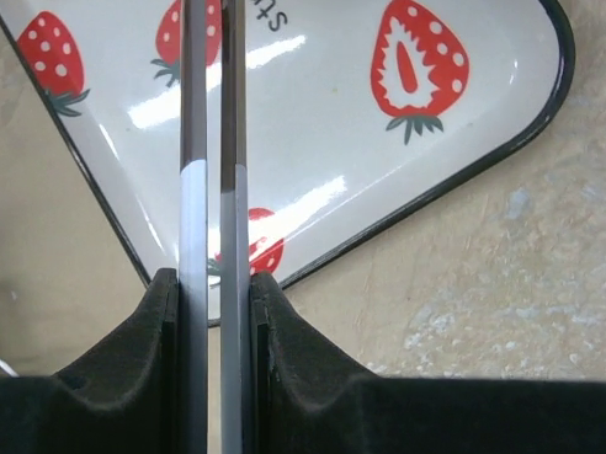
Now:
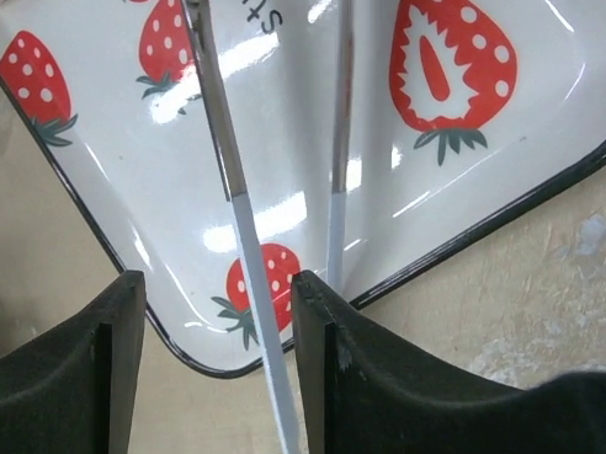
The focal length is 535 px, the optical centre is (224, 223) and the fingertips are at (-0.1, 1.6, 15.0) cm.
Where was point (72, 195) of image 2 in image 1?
[77, 161]
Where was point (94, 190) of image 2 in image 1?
[99, 157]
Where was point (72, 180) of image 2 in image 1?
[79, 147]
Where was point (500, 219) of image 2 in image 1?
[448, 186]
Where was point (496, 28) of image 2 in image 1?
[455, 39]
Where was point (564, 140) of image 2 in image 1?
[499, 126]
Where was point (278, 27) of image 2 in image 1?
[283, 26]
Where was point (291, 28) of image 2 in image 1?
[293, 28]
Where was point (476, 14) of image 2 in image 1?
[441, 27]
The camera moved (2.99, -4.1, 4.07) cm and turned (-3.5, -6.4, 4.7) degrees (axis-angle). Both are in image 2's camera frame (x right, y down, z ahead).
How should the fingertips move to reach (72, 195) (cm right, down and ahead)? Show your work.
Same point in image 1: (77, 161)
Lens distortion: small
Without the rotation = (77, 161) rotated by (3.5, 6.4, -4.7) degrees = (133, 139)
Shift in x = 133 - 72 = 61 px
Pixels from centre = 133 - 224 = -91 px
Depth = (focal length * move right - pixels from centre * move ahead) / shift = (535 * 2.99 - (-91) * 4.07) / 61 = (1599.65 - (-370.37)) / 61 = 1970.02 / 61 = 32.3 cm
Right of the camera = (x - centre x) * depth / focal length = (72 - 224) * 32.3 / 535 = -9.2 cm
Down from the camera = (y - centre y) * depth / focal length = (195 - 223) * 32.3 / 535 = -1.7 cm
Offset = (right, down, depth) - fingertips = (-9.2, -1.7, 32.3) - (-0.1, 1.6, 15.0) = (-9.1, -3.3, 17.3) cm
Would closing now pinch that exact spot? no
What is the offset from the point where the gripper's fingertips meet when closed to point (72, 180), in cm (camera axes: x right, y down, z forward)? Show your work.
Same point in image 1: (79, 147)
Lens distortion: small
Without the rotation = (79, 147) rotated by (3.5, 6.4, -4.7) degrees = (133, 125)
Shift in x = 133 - 72 = 61 px
Pixels from centre = 133 - 224 = -91 px
Depth = (focal length * move right - pixels from centre * move ahead) / shift = (535 * 2.99 - (-91) * 4.07) / 61 = (1599.65 - (-370.37)) / 61 = 1970.02 / 61 = 32.3 cm
Right of the camera = (x - centre x) * depth / focal length = (72 - 224) * 32.3 / 535 = -9.2 cm
Down from the camera = (y - centre y) * depth / focal length = (180 - 223) * 32.3 / 535 = -2.6 cm
Offset = (right, down, depth) - fingertips = (-9.2, -2.6, 32.3) - (-0.1, 1.6, 15.0) = (-9.1, -4.2, 17.3) cm
Would closing now pinch that exact spot? no
